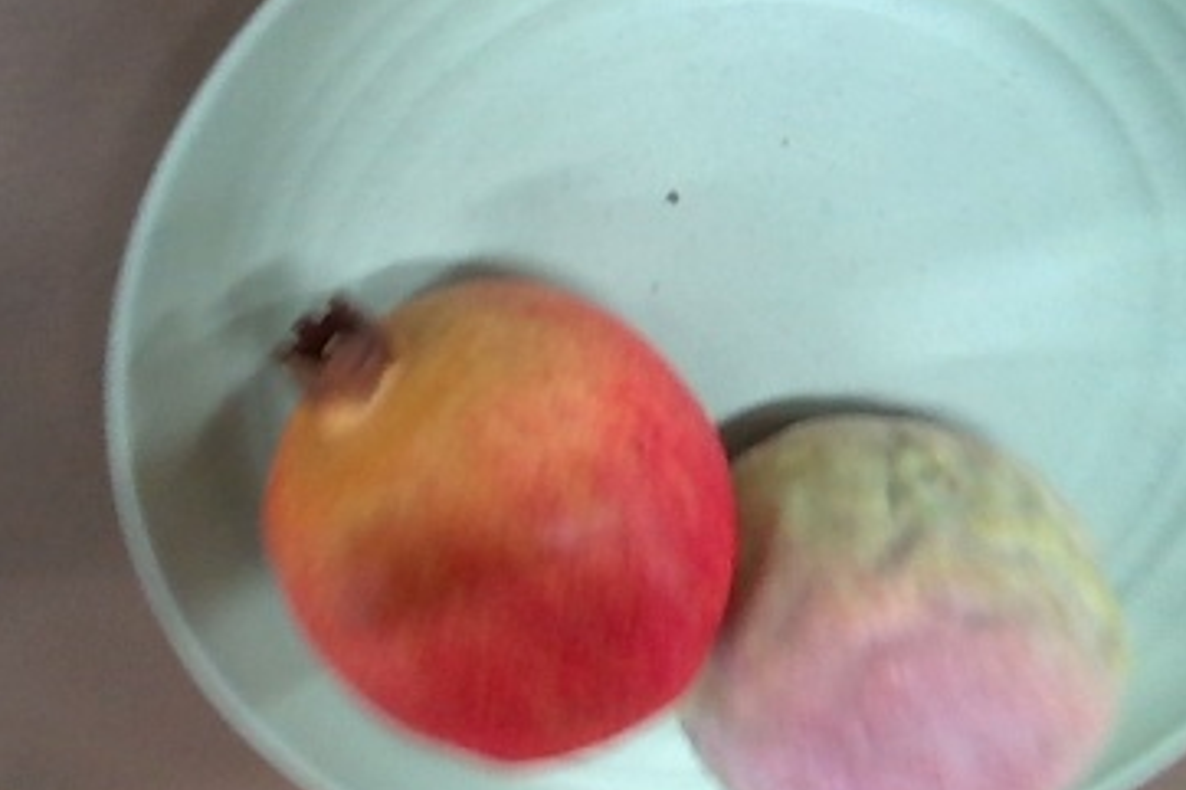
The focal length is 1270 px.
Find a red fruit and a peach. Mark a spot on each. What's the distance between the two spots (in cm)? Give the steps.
Red fruit: pixel (496, 519), depth ~ 19.3 cm
Peach: pixel (912, 676), depth ~ 20.6 cm
Difference across the image ~ 7.4 cm
Depth difference = 20.6 - 19.3 = 1.3 cm
Total distance = sqrt(difference across the image**2 + depth difference**2) = sqrt(7.4**2 + 1.3**2) = 7.5 cm
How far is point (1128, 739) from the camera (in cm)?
24.8
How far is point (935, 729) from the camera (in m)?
0.21
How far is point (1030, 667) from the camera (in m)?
0.21
